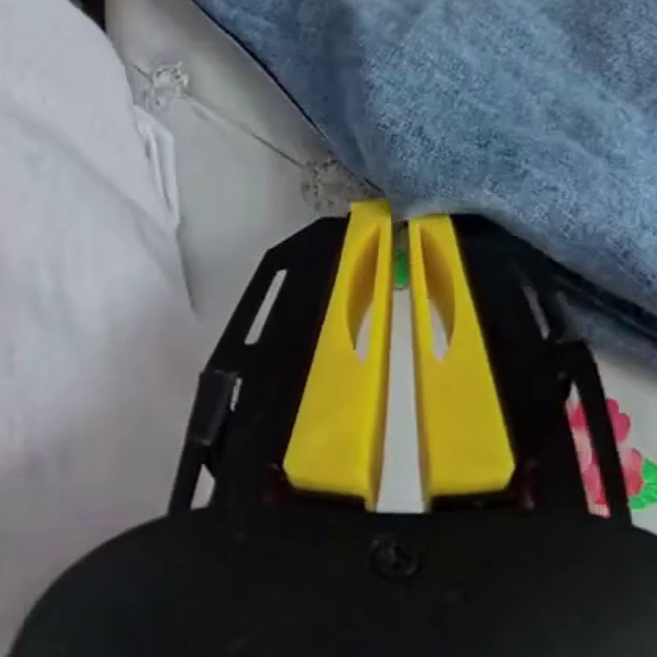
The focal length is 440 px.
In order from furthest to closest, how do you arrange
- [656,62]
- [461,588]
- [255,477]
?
1. [656,62]
2. [255,477]
3. [461,588]

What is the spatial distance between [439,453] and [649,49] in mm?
229

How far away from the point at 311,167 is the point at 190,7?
139 millimetres

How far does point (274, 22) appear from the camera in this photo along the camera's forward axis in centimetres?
19.0

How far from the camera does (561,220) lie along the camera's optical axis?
0.16m

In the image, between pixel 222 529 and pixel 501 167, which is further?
pixel 501 167

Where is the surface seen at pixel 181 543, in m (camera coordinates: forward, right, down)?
(0.056, -0.020, 0.029)

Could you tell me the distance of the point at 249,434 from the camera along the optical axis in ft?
0.24

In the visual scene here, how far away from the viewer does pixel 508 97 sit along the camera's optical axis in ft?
0.54

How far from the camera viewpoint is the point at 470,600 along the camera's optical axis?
0.05 m

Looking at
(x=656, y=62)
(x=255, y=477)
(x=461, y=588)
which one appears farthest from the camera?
(x=656, y=62)

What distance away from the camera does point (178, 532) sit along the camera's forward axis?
57mm

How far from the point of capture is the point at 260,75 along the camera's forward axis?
0.21 metres

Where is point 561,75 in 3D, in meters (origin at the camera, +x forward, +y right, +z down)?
(0.165, 0.109, -0.114)

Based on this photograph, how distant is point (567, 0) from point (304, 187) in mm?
172

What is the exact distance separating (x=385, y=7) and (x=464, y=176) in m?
0.10

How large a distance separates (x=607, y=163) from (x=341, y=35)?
13.6cm

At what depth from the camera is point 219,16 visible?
198mm

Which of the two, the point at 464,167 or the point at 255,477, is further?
the point at 464,167

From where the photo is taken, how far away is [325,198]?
203 millimetres

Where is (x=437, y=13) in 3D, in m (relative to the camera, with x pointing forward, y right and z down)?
(0.167, 0.050, -0.145)

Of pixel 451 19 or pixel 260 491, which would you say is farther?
pixel 451 19

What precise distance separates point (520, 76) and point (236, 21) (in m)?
0.15
